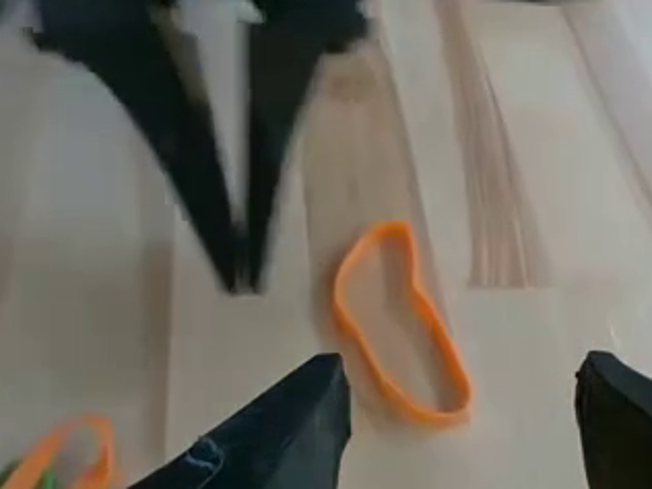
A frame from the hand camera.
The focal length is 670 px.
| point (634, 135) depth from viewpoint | 0.288 m |
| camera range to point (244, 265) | 0.187 m |
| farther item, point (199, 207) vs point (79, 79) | Point (79, 79) |
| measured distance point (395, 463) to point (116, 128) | 0.154 m |
